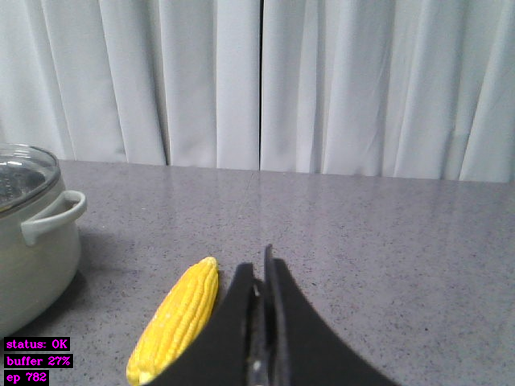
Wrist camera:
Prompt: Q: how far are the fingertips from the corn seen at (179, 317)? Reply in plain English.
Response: Straight-line range from the fingertips to the corn seen at (179, 317): 26.5cm.

